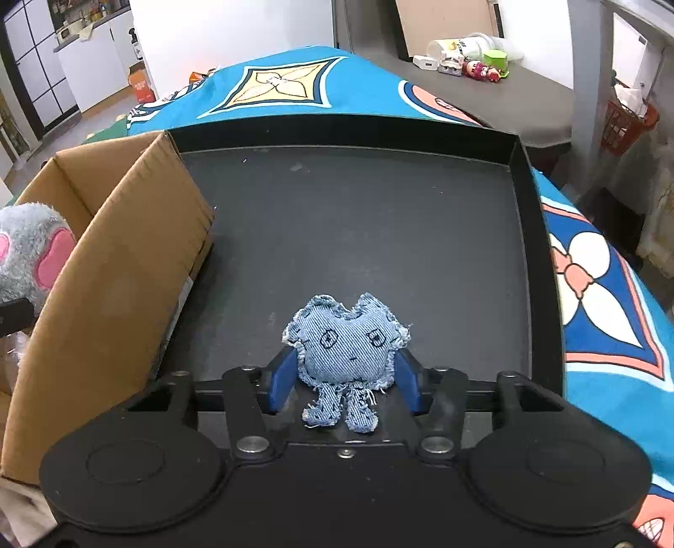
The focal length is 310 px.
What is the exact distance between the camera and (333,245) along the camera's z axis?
0.687 feet

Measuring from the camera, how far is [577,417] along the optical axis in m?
0.06

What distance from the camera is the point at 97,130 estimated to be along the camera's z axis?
1.43 meters

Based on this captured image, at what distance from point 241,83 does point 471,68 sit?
41.2cm

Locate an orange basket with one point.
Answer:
[627, 122]

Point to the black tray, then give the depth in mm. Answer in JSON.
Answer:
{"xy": [379, 236], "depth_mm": 210}

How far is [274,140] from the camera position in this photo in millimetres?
274

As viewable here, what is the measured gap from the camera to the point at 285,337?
0.14 m

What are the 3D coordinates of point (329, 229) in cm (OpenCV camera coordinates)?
(-1.2, -3.4, 21.7)

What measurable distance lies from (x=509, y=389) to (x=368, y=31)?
0.69 metres

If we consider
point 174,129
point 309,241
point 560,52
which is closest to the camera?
point 309,241

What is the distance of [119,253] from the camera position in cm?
12.1

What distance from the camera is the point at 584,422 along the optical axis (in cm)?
5.2

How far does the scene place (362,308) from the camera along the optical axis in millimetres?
150

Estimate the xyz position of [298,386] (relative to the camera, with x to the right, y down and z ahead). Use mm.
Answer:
(-24, 54, 149)

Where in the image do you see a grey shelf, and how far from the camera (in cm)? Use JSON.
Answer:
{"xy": [506, 92], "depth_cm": 43.2}

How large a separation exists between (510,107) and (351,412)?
48.9cm

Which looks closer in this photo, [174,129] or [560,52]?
[174,129]

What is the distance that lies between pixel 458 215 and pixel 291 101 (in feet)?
0.89
